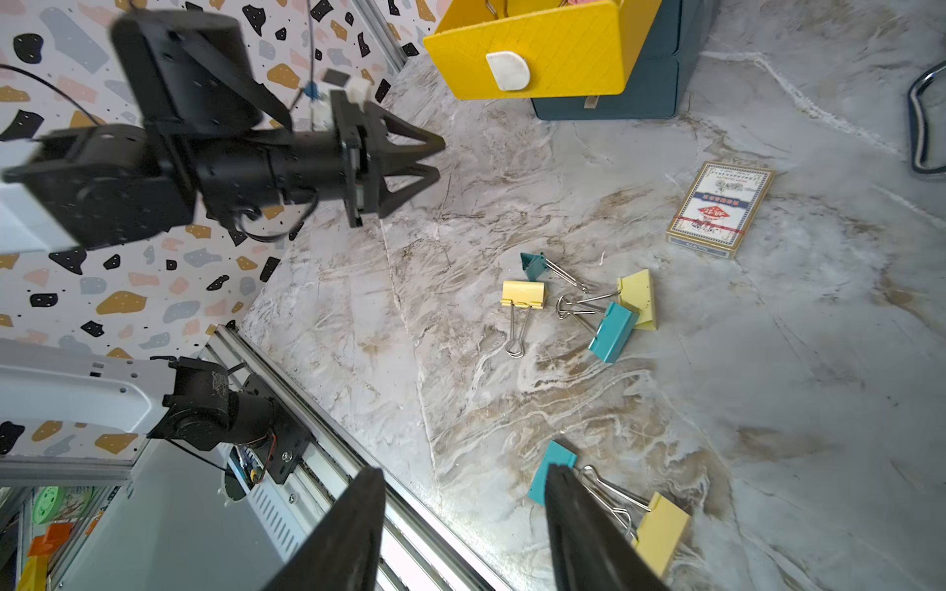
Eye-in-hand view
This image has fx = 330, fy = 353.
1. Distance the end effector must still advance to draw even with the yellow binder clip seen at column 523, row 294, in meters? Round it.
0.28 meters.
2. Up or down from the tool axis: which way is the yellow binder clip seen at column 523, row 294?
Down.
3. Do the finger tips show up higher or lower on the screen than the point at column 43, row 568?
Higher.
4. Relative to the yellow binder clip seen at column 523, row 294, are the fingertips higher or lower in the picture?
Lower.
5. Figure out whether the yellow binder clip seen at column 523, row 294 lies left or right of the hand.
Right.
